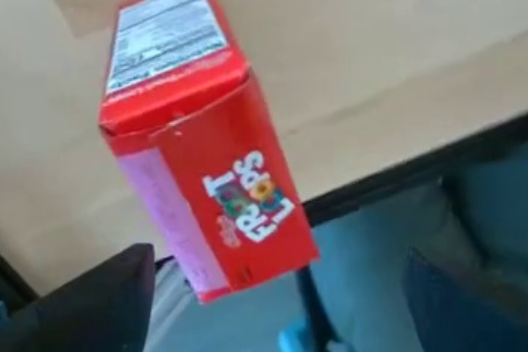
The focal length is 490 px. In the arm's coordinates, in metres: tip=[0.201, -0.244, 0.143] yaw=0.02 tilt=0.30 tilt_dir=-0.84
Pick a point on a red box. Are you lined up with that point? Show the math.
Red box: at (210, 135)
Where the gripper would land: (253, 185)
Gap right in the image ≈ -0.012 m
Gap up in the image ≈ 0.016 m
Image right, in the arm's axes = (cos(yaw), sin(yaw)) = (cos(0.02), sin(0.02)) = (1.000, 0.020)
Image up, in the arm's axes = (-sin(yaw), cos(yaw)) = (-0.020, 1.000)
Move = gap right * image right + gap up * image up = -0.012 * (1.000, 0.020) + 0.016 * (-0.020, 1.000) = (-0.012, 0.016) m
Goal = tip + move = (0.201, -0.244) + (-0.012, 0.016) = (0.189, -0.228) m
Distance to move = sqrt((-0.012)^2 + 0.016^2) = 0.02000 m
Lined up (within 0.02 m)? 0.02000 >= 0.02, so no
